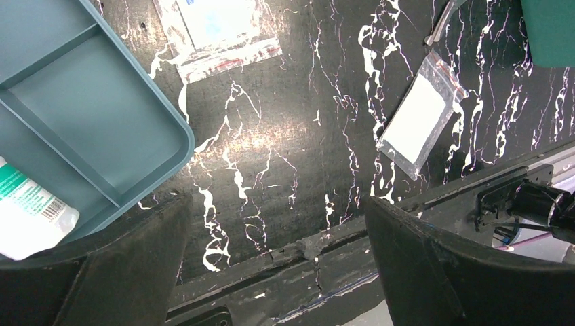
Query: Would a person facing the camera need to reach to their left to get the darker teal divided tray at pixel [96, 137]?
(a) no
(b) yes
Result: a
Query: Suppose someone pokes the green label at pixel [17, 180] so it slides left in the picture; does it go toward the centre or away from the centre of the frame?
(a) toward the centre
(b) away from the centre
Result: b
